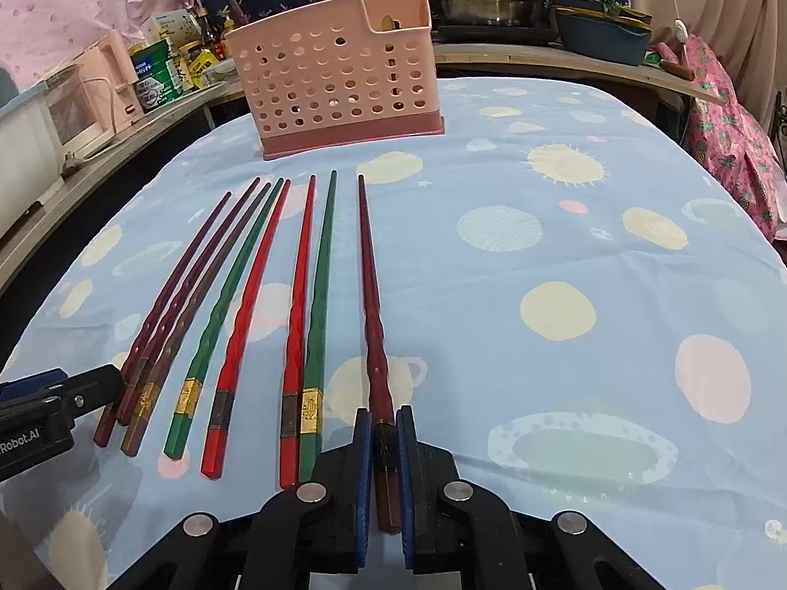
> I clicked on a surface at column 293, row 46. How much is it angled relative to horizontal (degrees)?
89
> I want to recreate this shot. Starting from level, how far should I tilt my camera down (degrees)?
44
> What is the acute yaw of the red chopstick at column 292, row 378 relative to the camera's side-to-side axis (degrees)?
89
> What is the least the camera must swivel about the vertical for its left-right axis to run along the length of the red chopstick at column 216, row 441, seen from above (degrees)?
82
